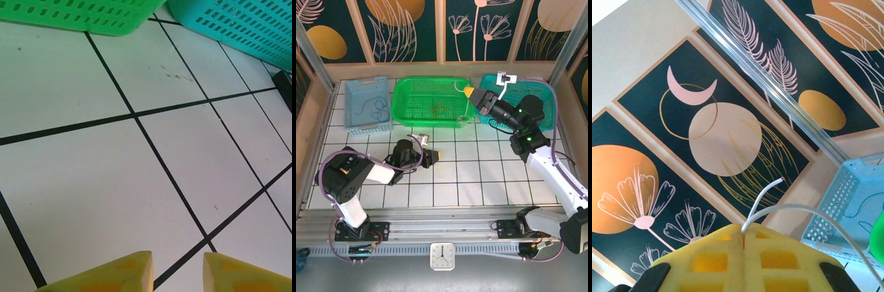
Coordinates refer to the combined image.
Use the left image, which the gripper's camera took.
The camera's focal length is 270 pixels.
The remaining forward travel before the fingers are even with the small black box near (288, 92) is 335 mm.
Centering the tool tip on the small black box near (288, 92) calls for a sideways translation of 166 mm to the right.
